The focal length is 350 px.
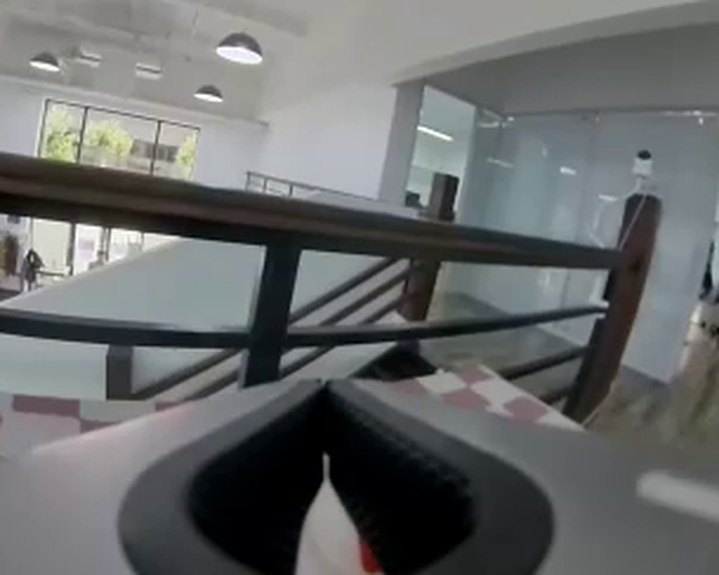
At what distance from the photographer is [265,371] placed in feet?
1.943

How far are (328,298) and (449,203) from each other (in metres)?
1.117

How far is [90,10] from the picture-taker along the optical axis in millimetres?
3161

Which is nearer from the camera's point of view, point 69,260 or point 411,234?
point 411,234

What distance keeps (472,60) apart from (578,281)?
2.474m

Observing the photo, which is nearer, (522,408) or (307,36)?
(522,408)

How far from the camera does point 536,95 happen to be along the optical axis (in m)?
3.396

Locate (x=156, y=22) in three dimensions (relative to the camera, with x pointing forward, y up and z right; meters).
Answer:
(3.678, 3.721, -2.888)

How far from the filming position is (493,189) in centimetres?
436.1

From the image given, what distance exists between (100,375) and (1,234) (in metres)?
4.925

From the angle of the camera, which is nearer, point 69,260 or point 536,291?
point 536,291

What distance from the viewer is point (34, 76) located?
130.48 inches

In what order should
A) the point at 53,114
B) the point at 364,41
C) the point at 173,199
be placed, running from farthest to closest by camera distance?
the point at 53,114, the point at 364,41, the point at 173,199

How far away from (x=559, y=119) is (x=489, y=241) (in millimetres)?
3877

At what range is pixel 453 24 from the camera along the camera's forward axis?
2198 mm

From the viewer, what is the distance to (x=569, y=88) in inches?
122.33

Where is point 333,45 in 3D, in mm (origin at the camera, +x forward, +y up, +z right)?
(3697, 2930, -260)

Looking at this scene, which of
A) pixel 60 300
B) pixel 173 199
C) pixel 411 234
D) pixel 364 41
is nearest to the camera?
pixel 173 199

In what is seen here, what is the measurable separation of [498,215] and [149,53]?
557.2 centimetres

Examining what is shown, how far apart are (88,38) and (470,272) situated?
640.0cm

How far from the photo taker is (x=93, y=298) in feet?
4.997

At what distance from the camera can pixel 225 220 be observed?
0.466 m

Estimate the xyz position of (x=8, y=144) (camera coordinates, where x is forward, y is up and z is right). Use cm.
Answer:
(345.8, 182.6, -511.6)
